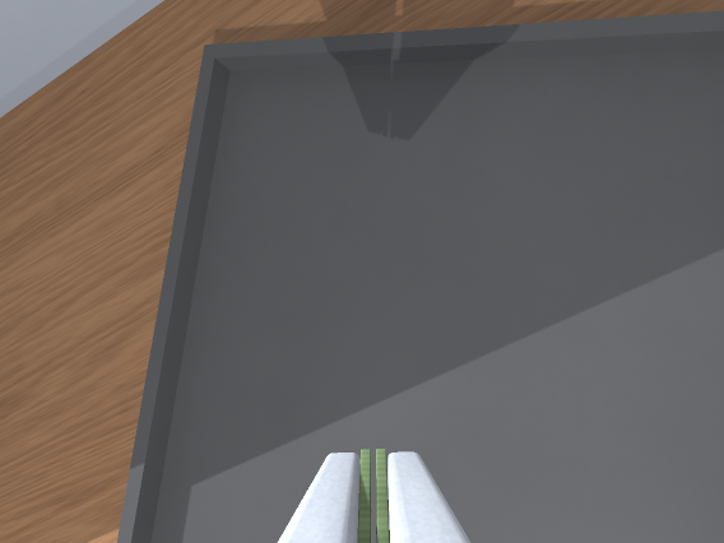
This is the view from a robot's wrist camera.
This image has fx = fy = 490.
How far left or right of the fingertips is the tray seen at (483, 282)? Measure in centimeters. It's 4.1 cm right.
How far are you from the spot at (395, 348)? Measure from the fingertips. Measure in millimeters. It's 105 mm.
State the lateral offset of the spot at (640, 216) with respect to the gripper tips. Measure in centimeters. 9.3 cm right, approximately.
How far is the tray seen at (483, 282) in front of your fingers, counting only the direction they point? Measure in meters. The tray seen at (483, 282) is 0.101 m ahead.
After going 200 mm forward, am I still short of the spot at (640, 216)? nope
